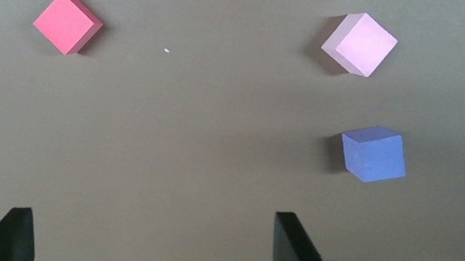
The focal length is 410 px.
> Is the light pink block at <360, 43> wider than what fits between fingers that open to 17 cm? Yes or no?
no
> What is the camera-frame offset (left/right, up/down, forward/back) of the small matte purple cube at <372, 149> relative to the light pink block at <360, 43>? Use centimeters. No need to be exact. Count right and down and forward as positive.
(+2, +14, +2)
